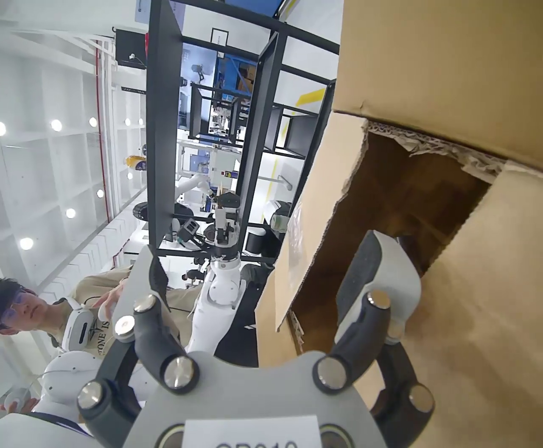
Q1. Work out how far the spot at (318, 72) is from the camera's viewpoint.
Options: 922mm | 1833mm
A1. 1833mm

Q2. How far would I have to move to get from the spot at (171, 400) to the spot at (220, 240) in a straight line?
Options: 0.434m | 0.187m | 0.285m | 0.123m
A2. 0.434m

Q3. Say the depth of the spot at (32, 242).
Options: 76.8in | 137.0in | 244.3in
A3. 137.0in

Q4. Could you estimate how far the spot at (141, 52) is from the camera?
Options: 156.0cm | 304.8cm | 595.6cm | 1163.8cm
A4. 304.8cm

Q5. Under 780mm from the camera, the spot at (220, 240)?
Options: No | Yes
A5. Yes

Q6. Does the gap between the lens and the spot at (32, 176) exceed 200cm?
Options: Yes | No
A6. Yes

